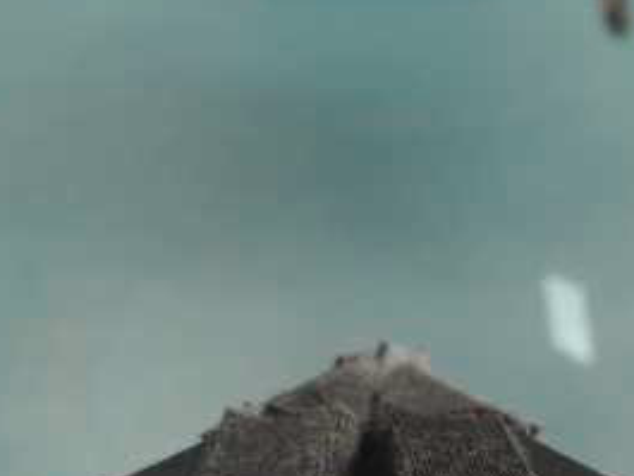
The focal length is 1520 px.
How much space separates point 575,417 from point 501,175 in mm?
129

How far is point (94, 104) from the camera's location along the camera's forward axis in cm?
62.0

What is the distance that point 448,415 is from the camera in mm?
105

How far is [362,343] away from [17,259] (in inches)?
5.13

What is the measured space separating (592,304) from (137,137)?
19.2 cm

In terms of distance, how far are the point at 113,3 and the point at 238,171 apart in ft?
0.45

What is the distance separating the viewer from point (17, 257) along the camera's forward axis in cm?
54.7

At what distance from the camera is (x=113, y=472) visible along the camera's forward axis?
469 mm

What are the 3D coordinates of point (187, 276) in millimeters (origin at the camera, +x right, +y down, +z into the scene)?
(-45, 14, 538)

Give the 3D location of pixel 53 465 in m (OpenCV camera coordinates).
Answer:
(-0.081, 0.070, 0.469)

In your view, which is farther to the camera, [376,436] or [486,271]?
[486,271]

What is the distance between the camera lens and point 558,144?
1.958 feet

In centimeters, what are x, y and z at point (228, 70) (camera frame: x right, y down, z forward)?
(-3.7, -6.9, 64.0)

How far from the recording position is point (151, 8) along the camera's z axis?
2.225ft

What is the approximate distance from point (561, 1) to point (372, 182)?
0.16 m

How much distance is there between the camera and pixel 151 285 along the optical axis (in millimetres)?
535

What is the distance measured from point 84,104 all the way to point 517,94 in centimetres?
17.5

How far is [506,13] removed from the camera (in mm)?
669

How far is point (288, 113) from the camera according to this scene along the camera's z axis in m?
0.61

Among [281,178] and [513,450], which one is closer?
[513,450]

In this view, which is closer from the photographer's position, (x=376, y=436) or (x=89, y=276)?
(x=376, y=436)
